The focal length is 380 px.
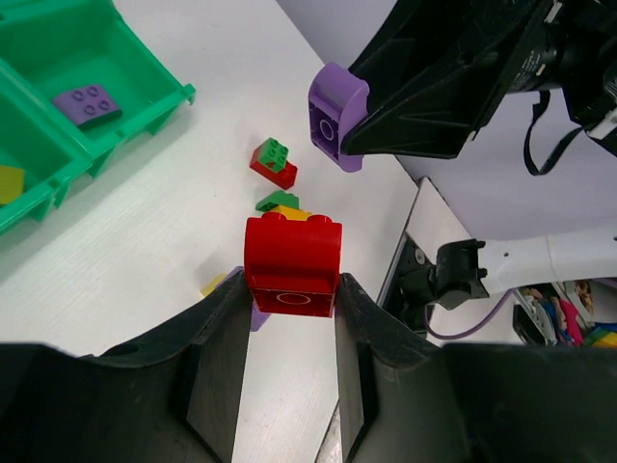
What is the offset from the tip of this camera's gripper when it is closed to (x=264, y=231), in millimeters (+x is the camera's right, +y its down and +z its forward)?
(-7, -19, -28)

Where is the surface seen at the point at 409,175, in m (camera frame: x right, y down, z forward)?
(0.234, -0.139, 0.843)

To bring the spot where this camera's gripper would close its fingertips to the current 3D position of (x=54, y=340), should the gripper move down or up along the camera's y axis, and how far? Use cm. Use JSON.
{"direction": "down", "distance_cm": 6.8}

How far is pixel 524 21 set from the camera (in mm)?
187

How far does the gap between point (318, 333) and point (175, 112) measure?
32.8 cm

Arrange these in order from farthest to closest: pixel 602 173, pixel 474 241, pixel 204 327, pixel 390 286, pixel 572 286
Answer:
pixel 572 286, pixel 602 173, pixel 390 286, pixel 474 241, pixel 204 327

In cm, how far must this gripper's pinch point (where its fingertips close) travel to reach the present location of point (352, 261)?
43.9

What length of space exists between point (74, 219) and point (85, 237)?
0.063ft

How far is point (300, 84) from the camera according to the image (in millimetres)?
626

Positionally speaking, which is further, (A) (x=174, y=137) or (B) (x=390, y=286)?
(B) (x=390, y=286)

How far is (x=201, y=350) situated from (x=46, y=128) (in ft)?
0.922

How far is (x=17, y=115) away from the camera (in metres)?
0.274

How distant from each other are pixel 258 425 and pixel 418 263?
16.16 inches

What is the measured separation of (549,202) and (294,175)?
0.558m

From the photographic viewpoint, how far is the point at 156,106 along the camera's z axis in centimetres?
34.0

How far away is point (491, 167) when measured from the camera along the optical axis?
754 mm

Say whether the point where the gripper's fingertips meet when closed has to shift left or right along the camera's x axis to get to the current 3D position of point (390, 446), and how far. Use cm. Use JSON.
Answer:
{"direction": "right", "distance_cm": 1.9}

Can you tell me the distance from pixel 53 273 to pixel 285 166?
0.975ft

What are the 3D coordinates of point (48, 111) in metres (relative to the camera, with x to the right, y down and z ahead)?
(-0.188, -0.092, 0.273)

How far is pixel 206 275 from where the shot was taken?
41.3cm

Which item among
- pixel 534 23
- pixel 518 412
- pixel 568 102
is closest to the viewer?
pixel 518 412

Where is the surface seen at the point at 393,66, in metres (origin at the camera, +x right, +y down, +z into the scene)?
(0.058, -0.111, 0.244)

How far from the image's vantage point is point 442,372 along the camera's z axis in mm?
38

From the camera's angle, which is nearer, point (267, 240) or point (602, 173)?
point (267, 240)

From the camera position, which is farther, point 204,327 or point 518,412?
point 204,327

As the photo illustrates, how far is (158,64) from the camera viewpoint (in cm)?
40.2

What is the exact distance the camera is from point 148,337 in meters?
0.084
